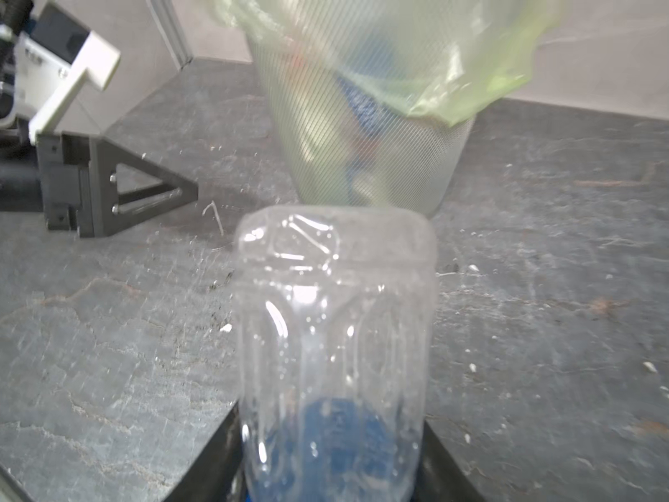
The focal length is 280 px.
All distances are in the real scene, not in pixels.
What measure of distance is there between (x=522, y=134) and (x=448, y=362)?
1.183ft

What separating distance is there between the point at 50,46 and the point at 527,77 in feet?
1.15

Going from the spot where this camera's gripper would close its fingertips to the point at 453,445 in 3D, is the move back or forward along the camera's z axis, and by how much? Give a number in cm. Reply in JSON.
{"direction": "forward", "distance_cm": 14.4}

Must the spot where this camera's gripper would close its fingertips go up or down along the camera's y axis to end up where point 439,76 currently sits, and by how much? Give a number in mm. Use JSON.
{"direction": "up", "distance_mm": 155}

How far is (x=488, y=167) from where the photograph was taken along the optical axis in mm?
407

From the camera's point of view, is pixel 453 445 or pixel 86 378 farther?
pixel 86 378

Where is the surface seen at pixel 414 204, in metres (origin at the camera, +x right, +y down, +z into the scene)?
(0.089, -0.049, 0.319)

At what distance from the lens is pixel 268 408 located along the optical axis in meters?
0.08

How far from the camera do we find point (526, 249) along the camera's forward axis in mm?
331

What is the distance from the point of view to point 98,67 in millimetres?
210

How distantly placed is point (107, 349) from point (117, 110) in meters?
0.58

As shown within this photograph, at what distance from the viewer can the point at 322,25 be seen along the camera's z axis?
161 mm

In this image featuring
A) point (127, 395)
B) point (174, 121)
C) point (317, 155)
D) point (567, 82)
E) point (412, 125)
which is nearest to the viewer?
point (412, 125)

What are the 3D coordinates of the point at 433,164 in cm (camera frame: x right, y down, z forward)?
(9.7, -8.0, 27.9)

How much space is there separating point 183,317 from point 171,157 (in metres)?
0.30

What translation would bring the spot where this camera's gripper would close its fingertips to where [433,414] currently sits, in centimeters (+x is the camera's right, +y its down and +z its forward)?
(9.1, 8.6, 15.8)

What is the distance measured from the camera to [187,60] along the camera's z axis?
2.410ft

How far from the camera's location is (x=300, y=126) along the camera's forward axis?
0.792 feet

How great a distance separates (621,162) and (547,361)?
0.30m

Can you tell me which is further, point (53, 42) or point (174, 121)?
point (174, 121)

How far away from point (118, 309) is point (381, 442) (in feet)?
1.25

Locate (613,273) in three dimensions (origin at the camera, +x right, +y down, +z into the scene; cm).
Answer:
(29.8, 2.2, 30.8)

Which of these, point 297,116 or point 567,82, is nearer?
point 297,116

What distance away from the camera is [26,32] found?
189mm

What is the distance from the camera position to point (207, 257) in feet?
1.20

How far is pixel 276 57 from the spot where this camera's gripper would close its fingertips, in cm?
20.6

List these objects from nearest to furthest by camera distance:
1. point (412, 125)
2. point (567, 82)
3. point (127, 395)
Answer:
point (412, 125)
point (127, 395)
point (567, 82)
